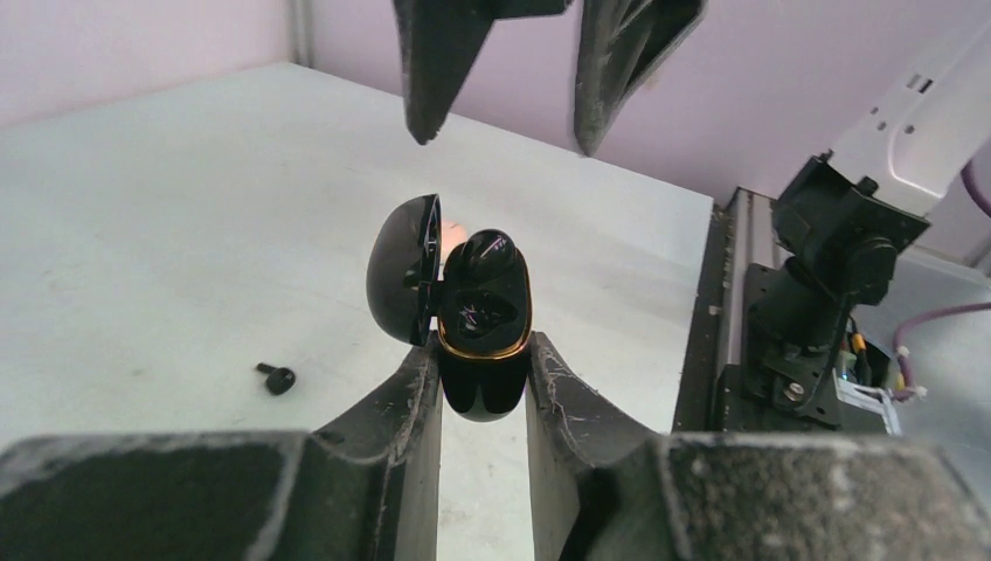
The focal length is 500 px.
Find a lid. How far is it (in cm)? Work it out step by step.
Pixel: (403, 263)
Endpoints: (370, 260), (439, 272)
Apparent size = sqrt((439 - 370)**2 + (272 - 260)**2) = 70 px
Physical size ~ 1.7 cm
Distance = focal length * physical size / apparent size = 500 * 1.7 / 70 = 12.1 cm
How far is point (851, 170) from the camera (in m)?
0.34
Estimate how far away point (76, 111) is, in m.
0.56
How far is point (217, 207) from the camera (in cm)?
46.4
